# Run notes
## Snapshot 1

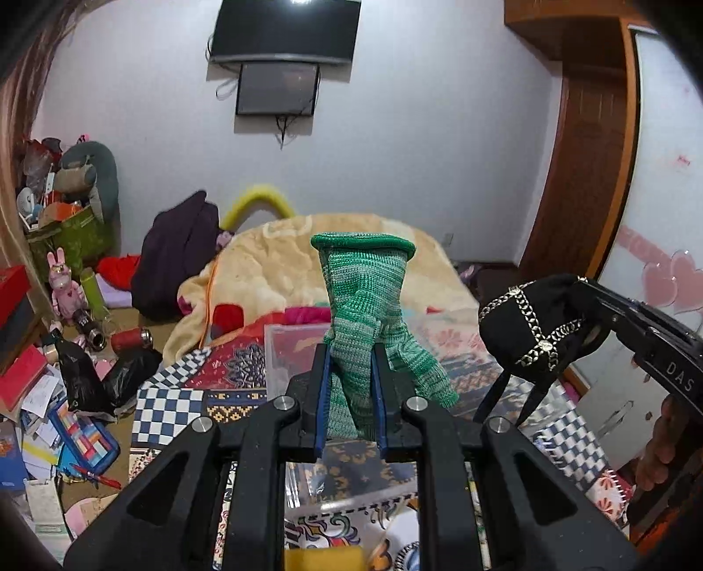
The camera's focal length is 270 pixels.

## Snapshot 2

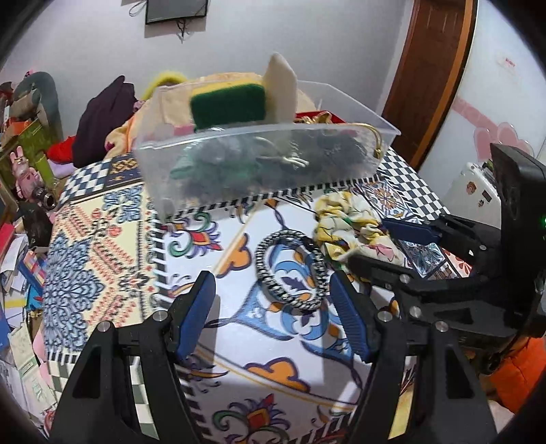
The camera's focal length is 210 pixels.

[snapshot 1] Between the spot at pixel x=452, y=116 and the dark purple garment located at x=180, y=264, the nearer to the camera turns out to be the dark purple garment located at x=180, y=264.
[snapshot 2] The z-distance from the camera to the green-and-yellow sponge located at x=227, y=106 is 148 mm.
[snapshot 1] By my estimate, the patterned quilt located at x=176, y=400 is 221 mm from the camera.
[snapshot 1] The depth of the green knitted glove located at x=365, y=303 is 114 mm.
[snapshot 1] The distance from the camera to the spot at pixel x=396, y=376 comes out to 92 mm.
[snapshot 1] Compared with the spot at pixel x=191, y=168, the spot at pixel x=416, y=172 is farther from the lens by 364 mm.
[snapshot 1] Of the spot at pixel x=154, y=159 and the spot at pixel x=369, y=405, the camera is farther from the spot at pixel x=154, y=159.
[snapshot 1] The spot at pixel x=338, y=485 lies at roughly 180 mm from the camera.
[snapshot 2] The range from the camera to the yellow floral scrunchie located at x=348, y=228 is 159 mm.
